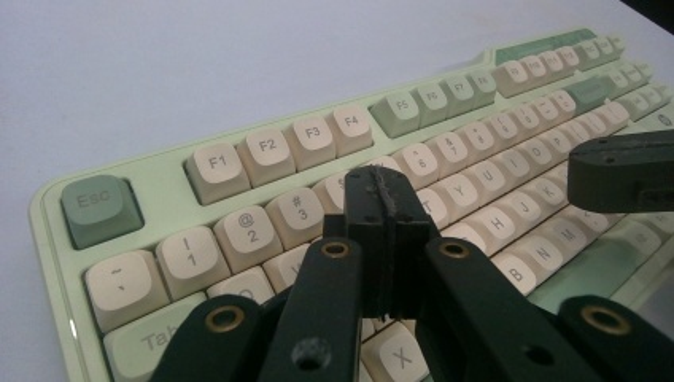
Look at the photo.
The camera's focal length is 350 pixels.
### How far does the camera sit from the keyboard at pixel (197,169)?
a: 191mm
b: 316mm
c: 116mm
c: 116mm

### Depth ordering question: the spot at pixel (105,365) in front of the spot at pixel (154,80) relative to the camera?
a: Yes
b: No
a: Yes

### When you look at this photo, can you tell me which of the two, the spot at pixel (58,115) or the spot at pixel (112,35), is positioned farther away from the camera that took it?
a: the spot at pixel (58,115)
b: the spot at pixel (112,35)
b: the spot at pixel (112,35)

